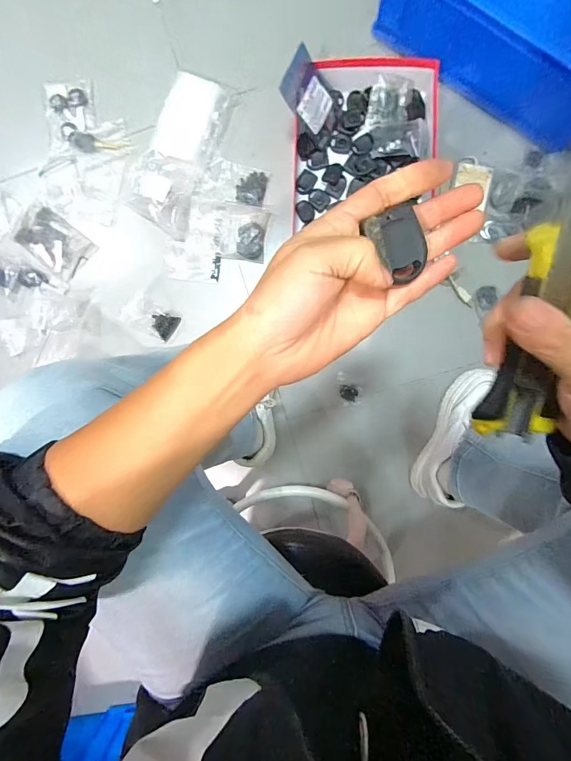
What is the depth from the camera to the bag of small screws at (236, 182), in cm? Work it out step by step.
Edge pixels: (203, 176), (266, 192)
Actual span parallel to the image plane ≈ 12.0 cm
Span in the image = √((266 - 203)² + (192 - 176)²) = 65 px
Focal length ≈ 350 px
Distance = focal length · actual span / span in the image = 350 · 12.0 / 65 = 64.6 cm
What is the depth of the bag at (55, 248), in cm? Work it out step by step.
Edge pixels: (22, 217), (81, 265)
Actual span parallel to the image plane ≈ 14.4 cm
Span in the image = √((81 - 22)² + (265 - 217)²) = 76 px
Distance = focal length · actual span / span in the image = 350 · 14.4 / 76 = 66.3 cm
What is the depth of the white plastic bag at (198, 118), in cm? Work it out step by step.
Edge pixels: (206, 78), (177, 160)
Actual span parallel to the image plane ≈ 15.5 cm
Span in the image = √((206 - 177)² + (160 - 78)²) = 87 px
Distance = focal length · actual span / span in the image = 350 · 15.5 / 87 = 62.4 cm
